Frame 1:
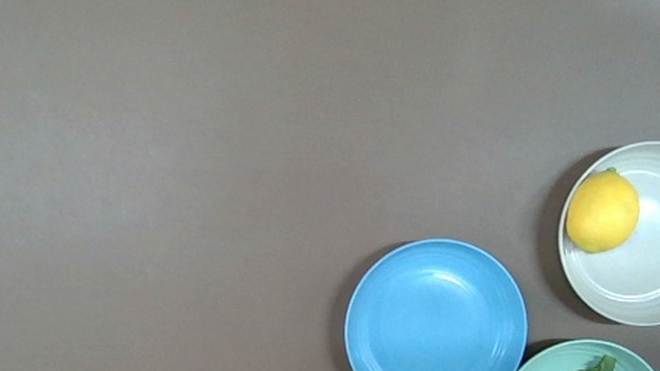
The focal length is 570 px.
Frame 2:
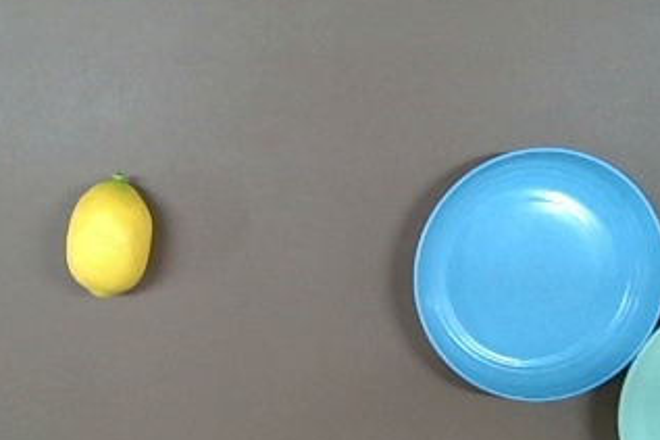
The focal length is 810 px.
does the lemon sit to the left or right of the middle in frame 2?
Left.
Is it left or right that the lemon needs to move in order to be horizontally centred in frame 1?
Left.
